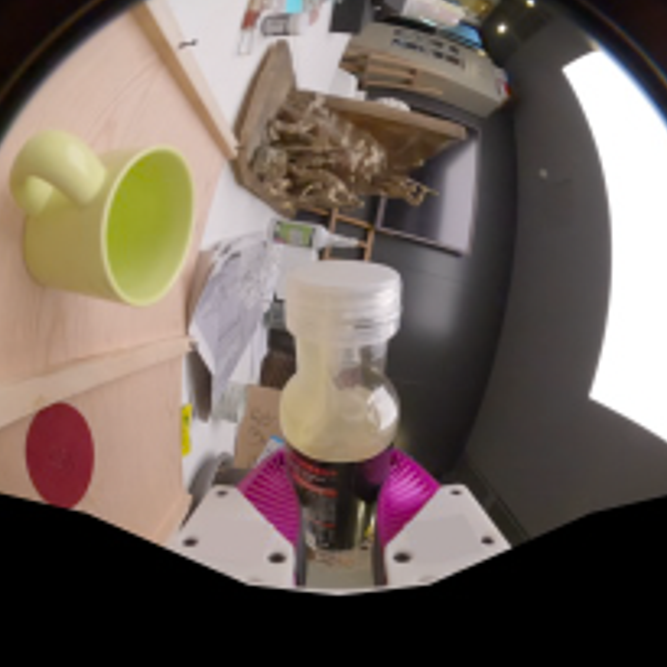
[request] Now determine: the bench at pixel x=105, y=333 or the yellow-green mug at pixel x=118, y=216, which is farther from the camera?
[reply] The bench
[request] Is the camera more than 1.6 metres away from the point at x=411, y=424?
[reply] Yes
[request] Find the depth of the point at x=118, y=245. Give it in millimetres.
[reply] 138 millimetres
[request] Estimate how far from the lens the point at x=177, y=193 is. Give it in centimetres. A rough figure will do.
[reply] 13 centimetres
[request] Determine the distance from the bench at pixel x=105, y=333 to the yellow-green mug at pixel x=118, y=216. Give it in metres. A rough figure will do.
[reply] 0.11 metres
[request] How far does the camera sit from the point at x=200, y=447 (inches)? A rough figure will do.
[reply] 18 inches
